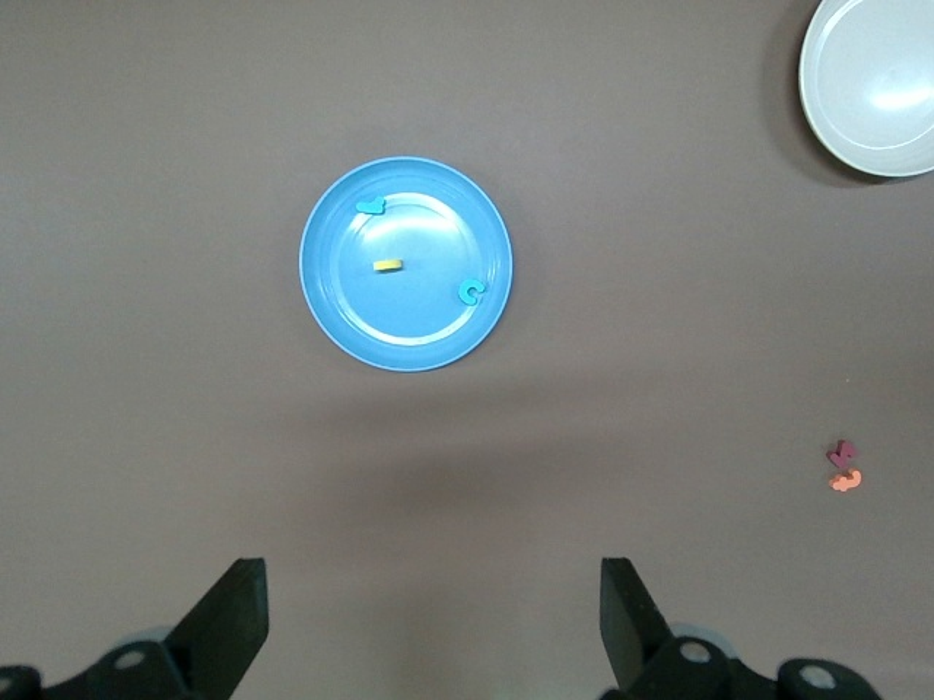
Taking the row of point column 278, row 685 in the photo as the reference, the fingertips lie above it.
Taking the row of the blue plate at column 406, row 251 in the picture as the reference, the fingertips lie below it.
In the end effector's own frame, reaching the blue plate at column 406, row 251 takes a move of 5.2 cm left, 12.9 cm up and 38.8 cm forward.
